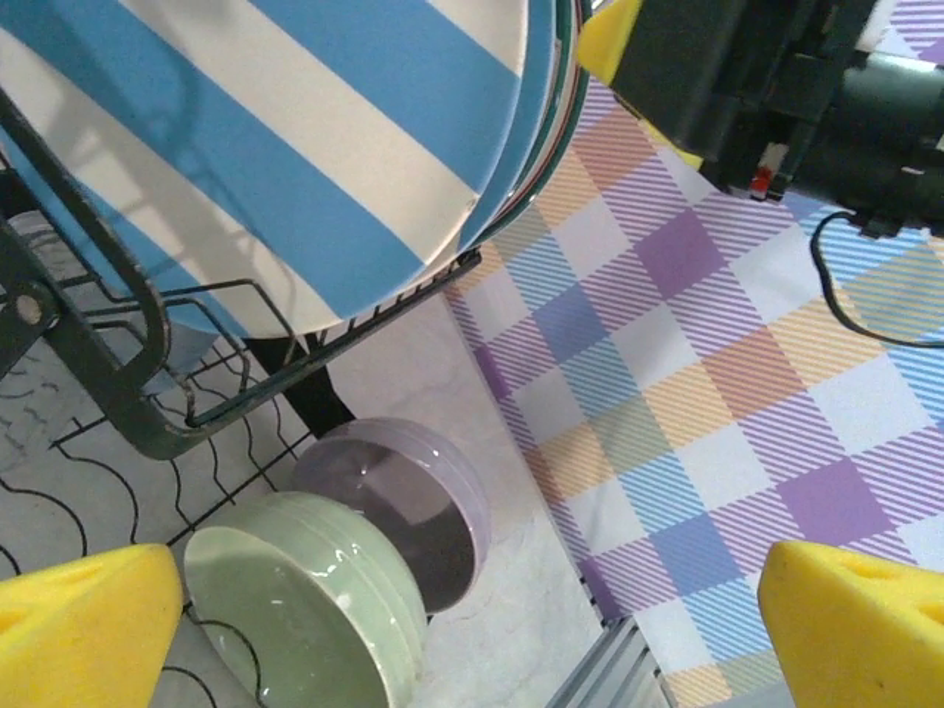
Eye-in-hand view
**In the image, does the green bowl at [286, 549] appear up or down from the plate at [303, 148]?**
down

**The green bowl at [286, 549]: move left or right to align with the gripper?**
right

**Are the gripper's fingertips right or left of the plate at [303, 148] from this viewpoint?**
right

